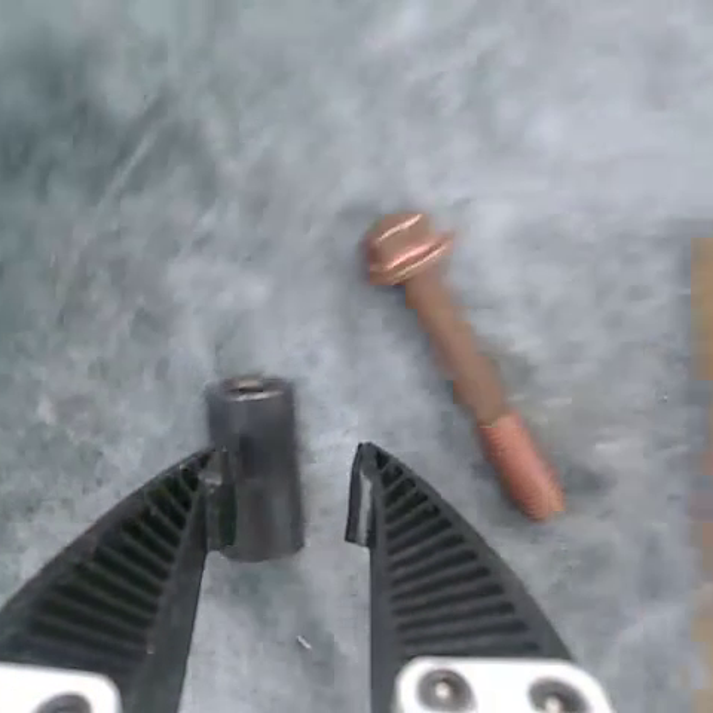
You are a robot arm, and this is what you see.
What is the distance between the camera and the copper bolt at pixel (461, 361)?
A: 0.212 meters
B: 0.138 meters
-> B
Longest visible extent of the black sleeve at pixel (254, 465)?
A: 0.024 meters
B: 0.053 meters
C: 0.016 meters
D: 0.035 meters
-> D
